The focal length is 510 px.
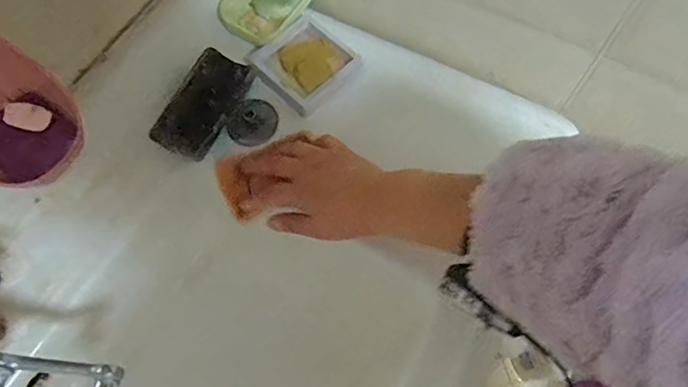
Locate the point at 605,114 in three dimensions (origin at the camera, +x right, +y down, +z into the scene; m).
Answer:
(0.264, -0.079, 0.514)

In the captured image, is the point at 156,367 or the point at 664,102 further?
the point at 156,367

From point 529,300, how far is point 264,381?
12.53 inches

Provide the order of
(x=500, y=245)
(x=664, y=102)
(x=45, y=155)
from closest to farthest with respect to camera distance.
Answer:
1. (x=500, y=245)
2. (x=45, y=155)
3. (x=664, y=102)

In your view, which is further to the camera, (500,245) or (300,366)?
(300,366)

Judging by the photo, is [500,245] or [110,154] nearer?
[500,245]

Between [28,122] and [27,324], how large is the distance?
0.689ft

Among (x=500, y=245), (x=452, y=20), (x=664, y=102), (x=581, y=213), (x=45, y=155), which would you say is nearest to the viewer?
(x=581, y=213)

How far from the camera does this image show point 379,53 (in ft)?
1.816

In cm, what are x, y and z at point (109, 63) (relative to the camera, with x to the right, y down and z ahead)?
(-23.8, -13.2, 51.9)

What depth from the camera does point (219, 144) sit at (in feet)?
1.728

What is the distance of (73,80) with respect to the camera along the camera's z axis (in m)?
0.502

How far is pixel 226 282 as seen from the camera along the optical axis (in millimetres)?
541

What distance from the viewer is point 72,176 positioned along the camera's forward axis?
505 mm

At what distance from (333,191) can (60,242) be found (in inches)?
10.66

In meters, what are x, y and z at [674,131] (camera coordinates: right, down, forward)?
(0.315, -0.059, 0.486)

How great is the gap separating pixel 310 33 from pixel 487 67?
0.650ft

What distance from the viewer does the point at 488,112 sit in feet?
1.773

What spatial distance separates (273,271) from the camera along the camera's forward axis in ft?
1.766

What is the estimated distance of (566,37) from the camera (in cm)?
48.3

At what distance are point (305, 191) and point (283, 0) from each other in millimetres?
247

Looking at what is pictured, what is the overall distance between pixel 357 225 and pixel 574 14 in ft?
0.911

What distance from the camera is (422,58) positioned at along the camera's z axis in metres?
0.573
